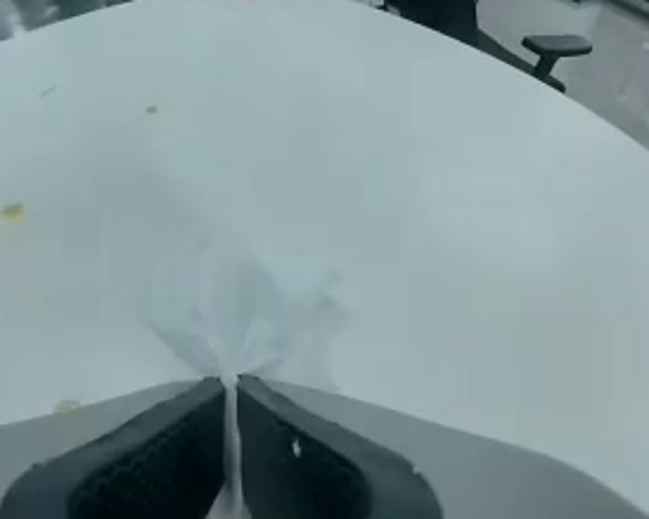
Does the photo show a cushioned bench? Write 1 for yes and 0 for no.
0
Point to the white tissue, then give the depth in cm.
x=242, y=297, 13.5cm
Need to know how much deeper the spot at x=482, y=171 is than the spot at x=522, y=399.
7.4cm.
